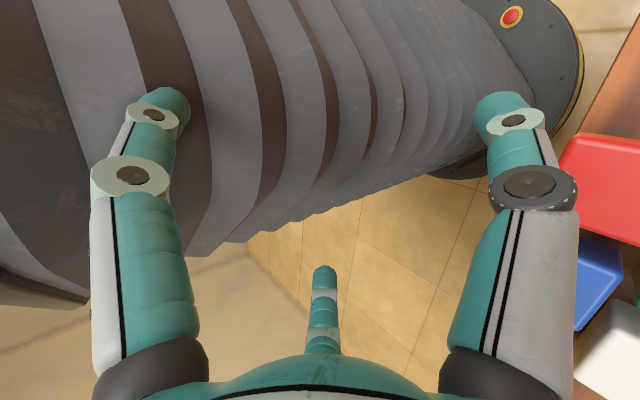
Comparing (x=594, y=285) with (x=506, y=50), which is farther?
(x=506, y=50)

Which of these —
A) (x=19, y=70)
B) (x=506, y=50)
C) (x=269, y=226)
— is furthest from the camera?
(x=506, y=50)

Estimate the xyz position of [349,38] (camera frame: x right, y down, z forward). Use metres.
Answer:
(0.023, -0.126, 0.191)

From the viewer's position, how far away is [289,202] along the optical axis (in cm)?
21.4

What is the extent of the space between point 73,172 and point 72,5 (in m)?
0.063

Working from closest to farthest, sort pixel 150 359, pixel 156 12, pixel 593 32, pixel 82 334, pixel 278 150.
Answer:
pixel 150 359 → pixel 156 12 → pixel 278 150 → pixel 593 32 → pixel 82 334

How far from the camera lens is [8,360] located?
1.824m

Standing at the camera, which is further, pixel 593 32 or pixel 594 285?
pixel 593 32

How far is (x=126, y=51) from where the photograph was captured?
0.312 feet

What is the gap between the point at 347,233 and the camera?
1676 mm

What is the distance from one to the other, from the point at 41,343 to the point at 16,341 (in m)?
0.154

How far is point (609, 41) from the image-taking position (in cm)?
68.6

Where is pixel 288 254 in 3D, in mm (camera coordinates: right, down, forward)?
(-306, 529, 2371)

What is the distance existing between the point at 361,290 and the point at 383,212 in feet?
2.106

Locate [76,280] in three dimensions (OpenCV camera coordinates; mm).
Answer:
(-145, 48, 145)

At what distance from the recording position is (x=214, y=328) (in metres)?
2.183

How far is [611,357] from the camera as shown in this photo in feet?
0.576

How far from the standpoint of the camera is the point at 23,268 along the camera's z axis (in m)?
0.104

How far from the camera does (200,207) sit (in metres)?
0.148

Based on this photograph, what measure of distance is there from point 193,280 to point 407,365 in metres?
2.234

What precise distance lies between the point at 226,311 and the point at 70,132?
263.4 centimetres

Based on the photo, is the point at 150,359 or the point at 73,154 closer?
the point at 150,359

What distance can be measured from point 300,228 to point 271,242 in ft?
2.064
